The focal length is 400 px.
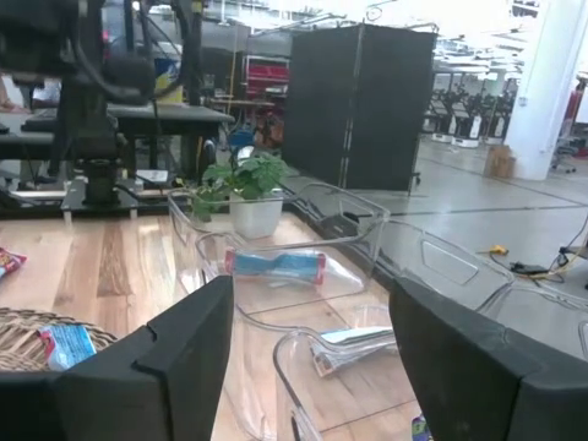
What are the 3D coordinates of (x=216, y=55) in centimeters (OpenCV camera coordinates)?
(-77.7, -164.0, 391.7)

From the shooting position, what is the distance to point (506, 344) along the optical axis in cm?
6.9

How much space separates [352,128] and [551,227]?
6.434 feet

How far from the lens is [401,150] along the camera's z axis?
12.799 feet

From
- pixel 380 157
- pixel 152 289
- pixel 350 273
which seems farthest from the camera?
pixel 380 157

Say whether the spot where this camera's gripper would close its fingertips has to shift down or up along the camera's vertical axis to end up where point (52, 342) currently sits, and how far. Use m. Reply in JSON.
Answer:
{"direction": "down", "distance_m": 0.083}

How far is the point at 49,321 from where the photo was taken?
1.244 feet

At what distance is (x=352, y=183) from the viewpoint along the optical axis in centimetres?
393.6

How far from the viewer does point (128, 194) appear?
28.25 inches

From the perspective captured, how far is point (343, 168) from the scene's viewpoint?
384.5 cm

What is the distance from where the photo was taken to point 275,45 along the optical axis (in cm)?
401.5

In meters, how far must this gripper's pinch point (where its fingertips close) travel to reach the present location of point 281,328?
0.326

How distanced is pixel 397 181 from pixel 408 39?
1.304 metres

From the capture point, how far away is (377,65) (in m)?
3.580

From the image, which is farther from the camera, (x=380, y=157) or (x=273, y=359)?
(x=380, y=157)

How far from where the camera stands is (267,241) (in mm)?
659

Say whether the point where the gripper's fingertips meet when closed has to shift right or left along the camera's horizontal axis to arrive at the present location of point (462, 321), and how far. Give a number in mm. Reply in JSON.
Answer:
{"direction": "right", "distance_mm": 27}

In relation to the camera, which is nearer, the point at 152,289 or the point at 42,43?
the point at 42,43

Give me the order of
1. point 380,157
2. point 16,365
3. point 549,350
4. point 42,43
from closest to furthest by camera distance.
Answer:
1. point 549,350
2. point 42,43
3. point 16,365
4. point 380,157

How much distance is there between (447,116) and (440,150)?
403 mm

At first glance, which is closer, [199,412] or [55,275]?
[199,412]

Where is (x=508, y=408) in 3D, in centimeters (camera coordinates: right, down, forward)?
(3.3, 2.9, 6.2)

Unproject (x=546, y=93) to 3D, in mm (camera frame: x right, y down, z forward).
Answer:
(2552, -1282, 4099)

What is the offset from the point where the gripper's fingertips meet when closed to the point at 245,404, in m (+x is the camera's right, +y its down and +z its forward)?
(-0.045, 0.130, 0.209)

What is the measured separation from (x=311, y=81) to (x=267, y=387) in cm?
392.0

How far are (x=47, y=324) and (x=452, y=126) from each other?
5162 mm

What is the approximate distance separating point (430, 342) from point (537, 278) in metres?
3.164
